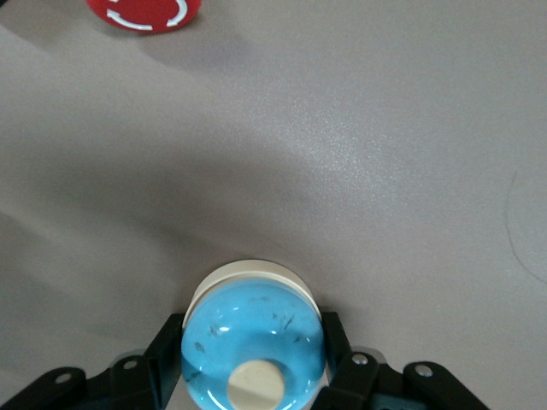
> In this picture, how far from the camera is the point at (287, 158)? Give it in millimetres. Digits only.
143
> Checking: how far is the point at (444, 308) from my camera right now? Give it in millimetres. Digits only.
157
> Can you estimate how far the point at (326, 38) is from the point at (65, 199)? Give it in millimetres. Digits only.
129
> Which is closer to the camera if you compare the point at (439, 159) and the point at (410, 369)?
point at (410, 369)
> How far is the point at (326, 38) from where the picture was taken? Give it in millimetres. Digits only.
138
